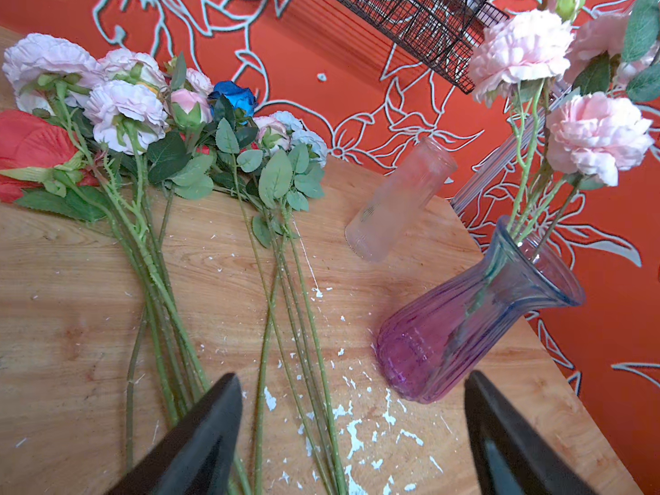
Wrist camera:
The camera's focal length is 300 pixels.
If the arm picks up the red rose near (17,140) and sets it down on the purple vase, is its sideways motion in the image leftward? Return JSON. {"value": "no"}
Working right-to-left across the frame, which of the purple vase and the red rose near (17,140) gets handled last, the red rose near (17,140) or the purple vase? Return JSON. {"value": "the red rose"}
